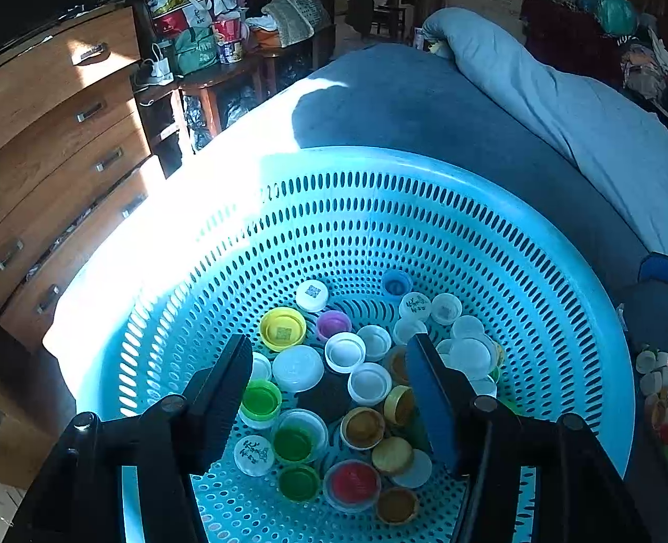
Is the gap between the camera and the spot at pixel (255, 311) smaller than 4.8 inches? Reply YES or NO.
NO
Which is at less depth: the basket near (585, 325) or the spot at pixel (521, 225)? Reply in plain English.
Of the two, the basket near (585, 325) and the spot at pixel (521, 225), the one nearest the camera is the basket near (585, 325).
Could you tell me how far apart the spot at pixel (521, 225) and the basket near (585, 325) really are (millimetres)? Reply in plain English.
The distance from the spot at pixel (521, 225) to the basket near (585, 325) is 98 millimetres.
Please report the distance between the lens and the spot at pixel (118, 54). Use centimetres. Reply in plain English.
The range from the camera to the spot at pixel (118, 54) is 54.9 centimetres.
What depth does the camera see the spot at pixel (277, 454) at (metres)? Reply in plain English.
The distance from the camera to the spot at pixel (277, 454) is 0.184 metres.
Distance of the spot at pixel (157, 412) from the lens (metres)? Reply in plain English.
From the viewpoint of this photo, the spot at pixel (157, 412) is 0.067 metres away.
